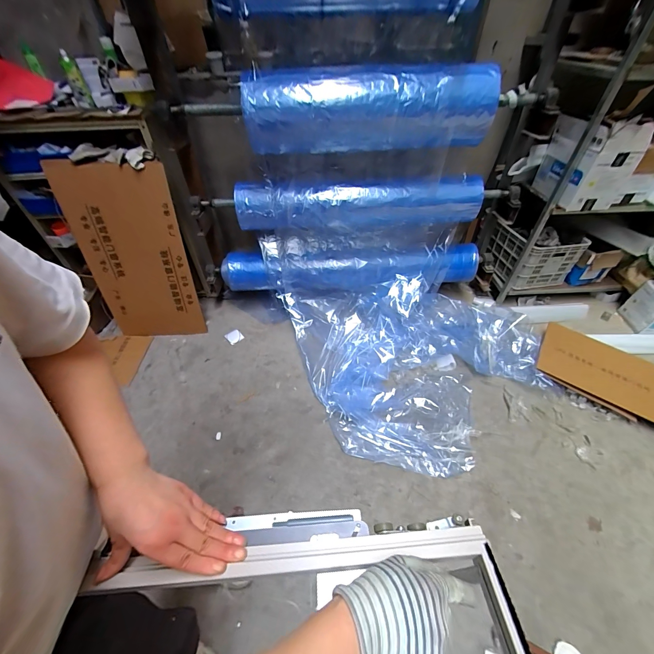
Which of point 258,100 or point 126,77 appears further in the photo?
point 126,77

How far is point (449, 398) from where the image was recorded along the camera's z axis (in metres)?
1.46

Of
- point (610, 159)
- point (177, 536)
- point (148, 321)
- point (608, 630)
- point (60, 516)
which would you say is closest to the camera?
point (60, 516)

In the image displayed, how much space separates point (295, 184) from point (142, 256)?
864mm

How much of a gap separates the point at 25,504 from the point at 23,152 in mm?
1840

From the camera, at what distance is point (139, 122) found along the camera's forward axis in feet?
4.16

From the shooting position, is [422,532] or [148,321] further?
[148,321]

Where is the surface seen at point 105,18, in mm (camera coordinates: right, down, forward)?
(-987, -1374, 1329)

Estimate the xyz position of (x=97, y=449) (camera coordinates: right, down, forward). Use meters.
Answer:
(-0.239, 0.127, 0.310)

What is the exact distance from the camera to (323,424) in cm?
137.6

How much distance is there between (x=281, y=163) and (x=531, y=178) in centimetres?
135.8

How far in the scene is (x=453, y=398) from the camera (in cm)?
146.1

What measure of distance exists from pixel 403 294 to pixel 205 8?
1620 mm

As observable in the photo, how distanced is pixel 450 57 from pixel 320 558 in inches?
63.76

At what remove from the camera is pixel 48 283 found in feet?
0.96

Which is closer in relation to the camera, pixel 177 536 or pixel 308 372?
pixel 177 536

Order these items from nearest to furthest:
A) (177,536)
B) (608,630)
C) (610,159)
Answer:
(177,536)
(608,630)
(610,159)

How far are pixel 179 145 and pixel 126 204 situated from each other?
37.8cm

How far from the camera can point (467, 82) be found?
3.791 ft

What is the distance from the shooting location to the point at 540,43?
148.3 centimetres

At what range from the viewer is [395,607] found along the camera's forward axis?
10.52 inches

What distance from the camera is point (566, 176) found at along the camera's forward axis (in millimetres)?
1393

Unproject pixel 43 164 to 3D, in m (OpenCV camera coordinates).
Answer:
(-1.276, -0.731, 1.342)
